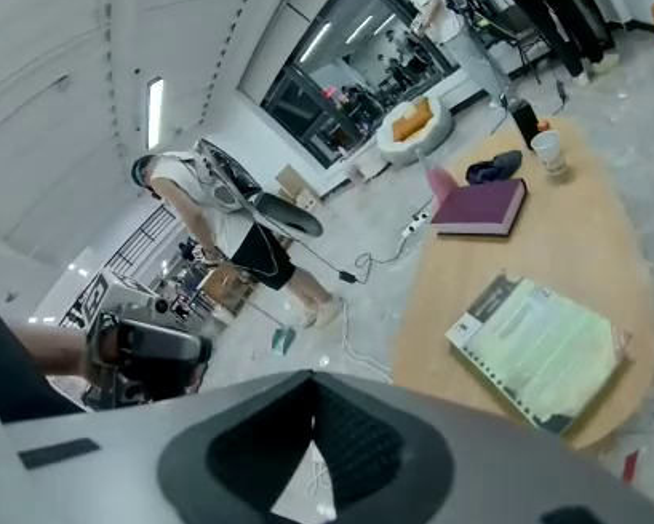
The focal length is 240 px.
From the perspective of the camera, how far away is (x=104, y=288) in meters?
0.21

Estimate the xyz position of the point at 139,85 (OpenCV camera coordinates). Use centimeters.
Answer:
(-204.4, -195.9, 187.4)

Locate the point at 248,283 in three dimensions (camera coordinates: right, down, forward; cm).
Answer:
(-132.3, 36.8, 395.7)

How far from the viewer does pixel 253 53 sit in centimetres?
282.0

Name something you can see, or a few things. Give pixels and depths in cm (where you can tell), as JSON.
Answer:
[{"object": "green-and-white book", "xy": [538, 350]}, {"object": "maroon book", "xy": [482, 206], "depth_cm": 53.1}]

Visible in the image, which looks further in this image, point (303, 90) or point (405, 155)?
point (303, 90)

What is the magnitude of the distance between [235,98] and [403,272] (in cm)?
398.1

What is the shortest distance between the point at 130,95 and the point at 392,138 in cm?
296.5

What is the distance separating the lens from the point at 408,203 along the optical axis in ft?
6.43

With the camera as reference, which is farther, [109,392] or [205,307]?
[205,307]

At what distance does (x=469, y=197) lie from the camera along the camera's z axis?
1.939ft

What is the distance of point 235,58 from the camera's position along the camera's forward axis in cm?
284.1

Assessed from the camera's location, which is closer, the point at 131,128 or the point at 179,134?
the point at 131,128

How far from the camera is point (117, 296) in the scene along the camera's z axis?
22.0 cm

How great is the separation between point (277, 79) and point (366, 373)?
410.2cm

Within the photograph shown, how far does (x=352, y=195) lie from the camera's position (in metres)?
3.34

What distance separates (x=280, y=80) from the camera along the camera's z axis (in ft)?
10.53

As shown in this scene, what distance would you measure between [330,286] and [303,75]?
3181 mm
